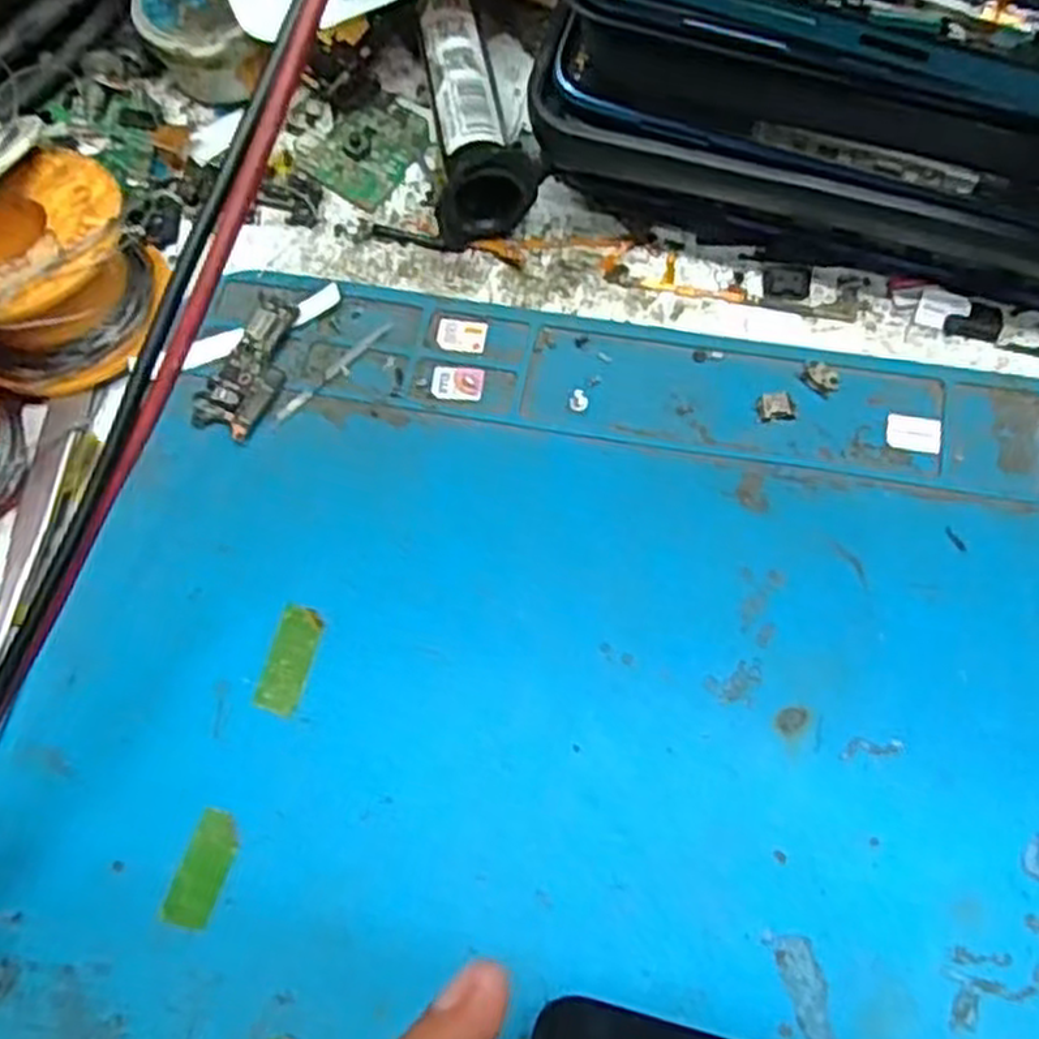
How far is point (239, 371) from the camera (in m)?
0.232
